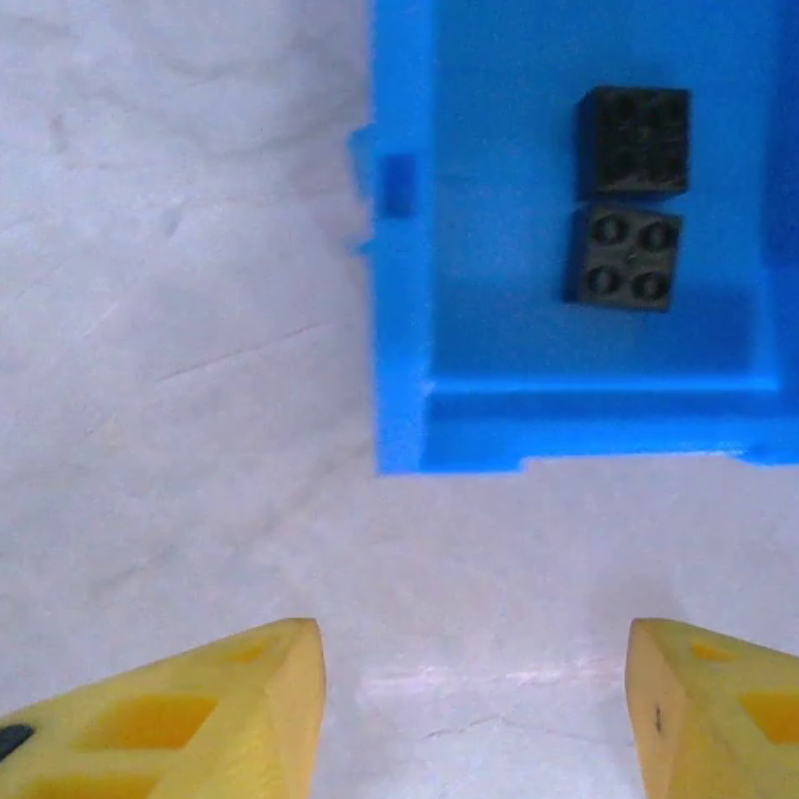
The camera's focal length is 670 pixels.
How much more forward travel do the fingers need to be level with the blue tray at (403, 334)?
4.5 cm
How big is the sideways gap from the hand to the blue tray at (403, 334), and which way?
left 1.2 cm
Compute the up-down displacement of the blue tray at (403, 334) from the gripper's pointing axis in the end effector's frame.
up 3.1 cm
